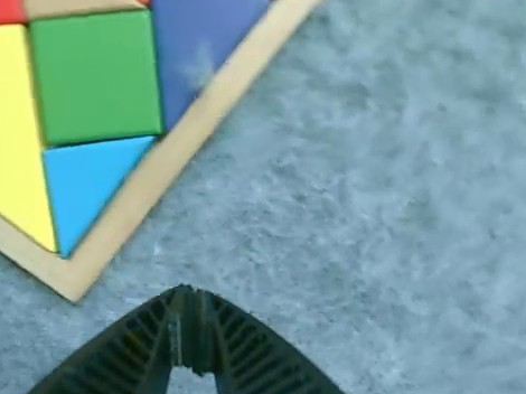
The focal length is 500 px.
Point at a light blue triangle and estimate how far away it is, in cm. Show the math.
Location: (85, 175)
Edge pixels: (46, 151), (110, 198)
Size in the image = √((110 − 46)² + (198 − 151)²) = 79 px
Real size ≈ 2.4 cm
Distance = focal length × real size ÷ size in the image = 500 × 2.4 ÷ 79 = 15.2 cm
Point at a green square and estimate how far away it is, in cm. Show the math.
Location: (93, 61)
Edge pixels: (88, 16), (103, 139)
Size in the image = √((103 − 88)² + (139 − 16)²) = 124 px
Real size ≈ 3.5 cm
Distance = focal length × real size ÷ size in the image = 500 × 3.5 ÷ 124 = 14.1 cm
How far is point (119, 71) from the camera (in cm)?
14.8
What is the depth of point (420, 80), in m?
0.156
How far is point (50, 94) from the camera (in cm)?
14.9
